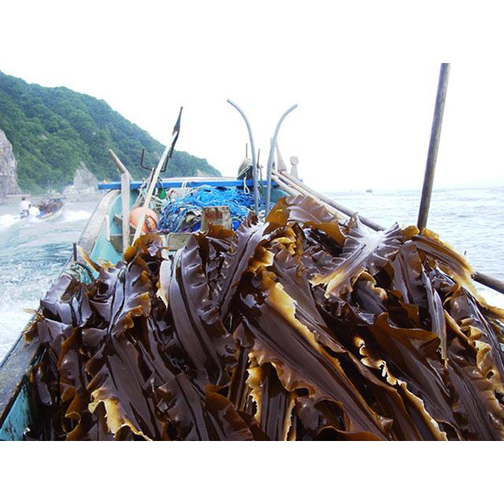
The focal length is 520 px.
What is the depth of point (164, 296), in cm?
222.4
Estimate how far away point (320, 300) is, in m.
2.220
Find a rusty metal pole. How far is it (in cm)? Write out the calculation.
Location: (434, 146)
Edges: (421, 230), (446, 63)
Apparent size = √((446 - 421)² + (230 - 63)²) = 169 px
Physical size ≈ 98.1 cm
Depth = focal length × physical size / apparent size = 520 × 98.1 / 169 = 301.8 cm
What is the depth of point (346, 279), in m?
2.259
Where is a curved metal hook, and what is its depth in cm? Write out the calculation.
Location: (253, 157)
Edges: (233, 101), (258, 214)
Apparent size = √((258 - 233)² + (214 - 101)²) = 116 px
Physical size ≈ 92.0 cm
Depth = focal length × physical size / apparent size = 520 × 92.0 / 116 = 412.4 cm
